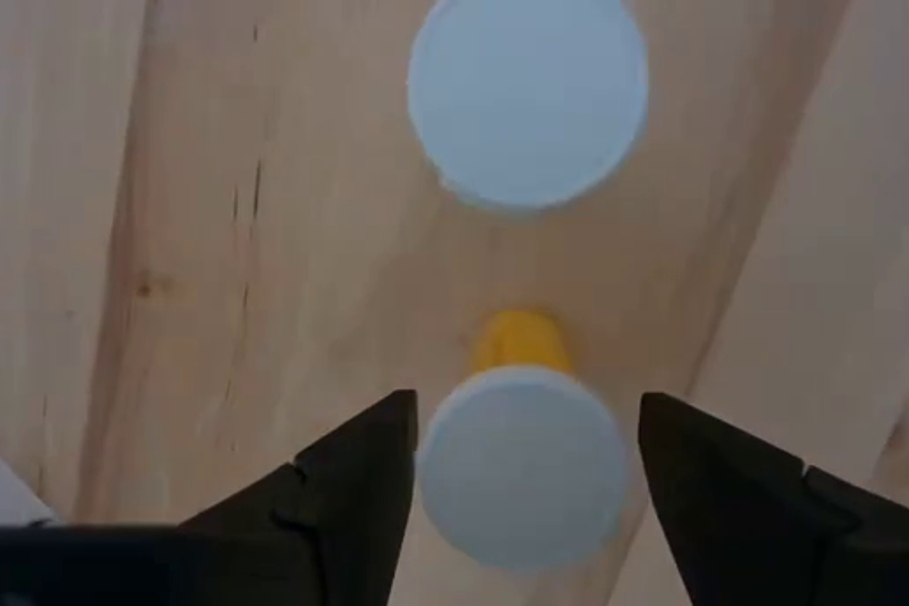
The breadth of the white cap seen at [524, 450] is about 28 millimeters.
